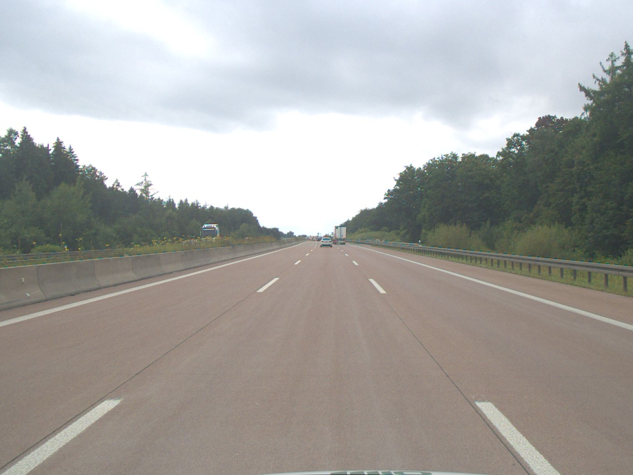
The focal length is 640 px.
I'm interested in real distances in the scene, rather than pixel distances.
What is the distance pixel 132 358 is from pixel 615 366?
19.7 ft

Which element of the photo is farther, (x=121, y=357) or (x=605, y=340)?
(x=605, y=340)

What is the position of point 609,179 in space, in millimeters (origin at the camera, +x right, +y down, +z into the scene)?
(29330, -5558, 62542)

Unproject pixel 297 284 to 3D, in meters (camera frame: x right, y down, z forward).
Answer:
(-0.60, 1.44, 20.64)

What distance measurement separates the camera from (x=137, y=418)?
5.45 meters

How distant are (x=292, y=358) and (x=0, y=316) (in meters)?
7.07

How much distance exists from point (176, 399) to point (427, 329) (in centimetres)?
571

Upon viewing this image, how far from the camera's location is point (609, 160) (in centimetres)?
6261

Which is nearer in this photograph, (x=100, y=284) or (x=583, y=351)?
(x=583, y=351)

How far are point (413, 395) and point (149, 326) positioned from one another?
19.8ft

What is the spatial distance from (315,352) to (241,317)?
12.7ft

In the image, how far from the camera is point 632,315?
12.7 metres

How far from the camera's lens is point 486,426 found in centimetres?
518

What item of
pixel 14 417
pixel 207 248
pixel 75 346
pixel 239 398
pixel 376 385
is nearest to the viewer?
pixel 14 417

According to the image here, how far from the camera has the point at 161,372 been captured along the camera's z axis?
24.2ft

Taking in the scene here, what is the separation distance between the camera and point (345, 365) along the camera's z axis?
7.67m

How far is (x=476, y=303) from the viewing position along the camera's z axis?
14.9 metres

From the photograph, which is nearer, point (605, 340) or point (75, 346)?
point (75, 346)

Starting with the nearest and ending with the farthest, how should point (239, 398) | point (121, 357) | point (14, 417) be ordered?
point (14, 417) → point (239, 398) → point (121, 357)

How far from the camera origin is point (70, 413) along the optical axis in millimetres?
5646

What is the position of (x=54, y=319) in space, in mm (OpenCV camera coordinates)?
(-4745, 1421, 11849)

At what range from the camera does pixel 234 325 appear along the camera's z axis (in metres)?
11.2

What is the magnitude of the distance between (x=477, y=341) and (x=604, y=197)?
6056cm
